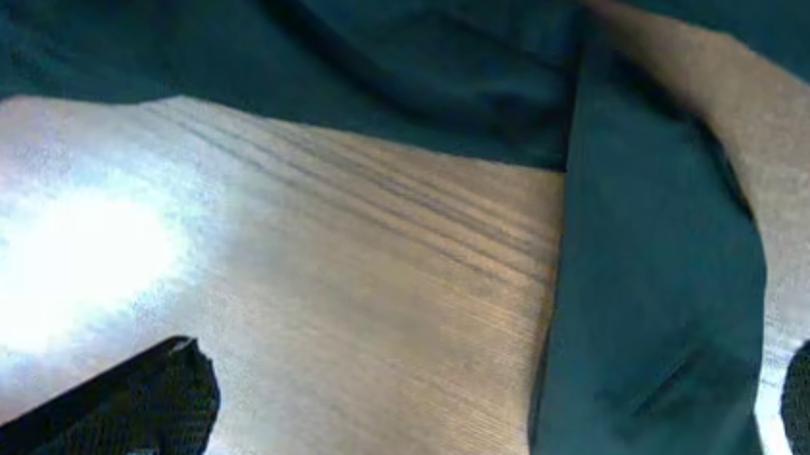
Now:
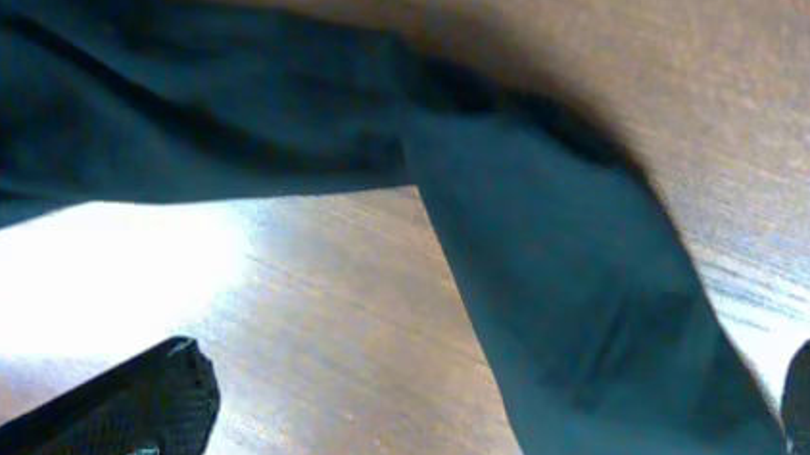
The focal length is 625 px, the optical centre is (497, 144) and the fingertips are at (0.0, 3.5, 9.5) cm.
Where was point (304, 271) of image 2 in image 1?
[304, 312]
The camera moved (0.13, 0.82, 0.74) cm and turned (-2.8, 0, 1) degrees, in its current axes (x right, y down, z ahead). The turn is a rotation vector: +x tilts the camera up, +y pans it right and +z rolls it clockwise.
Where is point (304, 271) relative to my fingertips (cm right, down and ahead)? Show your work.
Same point in image 1: (304, 312)
Lens distortion: small
Corrected for the turn = (304, 312) rotated by (2.8, 0, -1) degrees = (309, 283)
Shift in y = 283 - 271 = 12 px
Pixels from centre = 283 - 144 = 139 px
Depth = (focal length × move down - pixels from centre × move ahead) / shift = (625 × 0.82 - 139 × 0.74) / 12 = (512.5 - 102.86) / 12 = 409.64 / 12 = 34.1 cm
Right of the camera = (x - centre x) × depth / focal length = (304 - 497) × 34.1 / 625 = -10.5 cm
Down from the camera = (y - centre y) × depth / focal length = (271 - 144) × 34.1 / 625 = 6.9 cm
From the fingertips = (right, down, depth) - fingertips = (-10.5, 6.9, 34.1) - (0.0, 3.5, 9.5) = (-10.5, 3.4, 24.6) cm
Between the fingers? no
